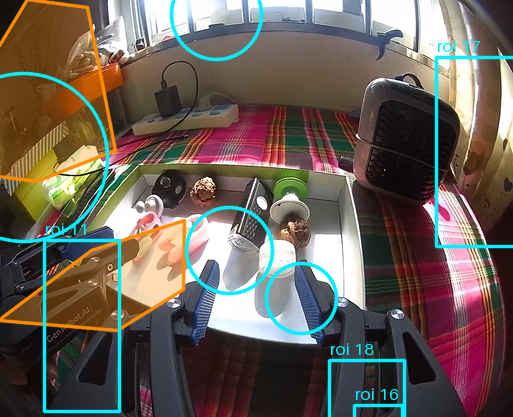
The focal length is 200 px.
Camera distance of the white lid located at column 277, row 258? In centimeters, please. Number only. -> 13.5
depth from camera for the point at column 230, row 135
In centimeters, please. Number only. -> 31.8
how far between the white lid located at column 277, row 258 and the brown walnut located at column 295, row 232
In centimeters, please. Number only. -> 2.5
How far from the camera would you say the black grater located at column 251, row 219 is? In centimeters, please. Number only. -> 15.7
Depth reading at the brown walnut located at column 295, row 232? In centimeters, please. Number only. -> 14.7
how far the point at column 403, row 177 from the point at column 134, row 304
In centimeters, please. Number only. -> 28.9
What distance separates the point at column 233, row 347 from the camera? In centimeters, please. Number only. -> 11.4
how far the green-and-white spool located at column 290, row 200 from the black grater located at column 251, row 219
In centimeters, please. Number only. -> 3.4
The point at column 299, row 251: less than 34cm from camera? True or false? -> true
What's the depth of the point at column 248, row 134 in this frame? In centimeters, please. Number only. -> 31.8
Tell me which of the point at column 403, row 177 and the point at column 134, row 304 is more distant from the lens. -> point at column 403, row 177
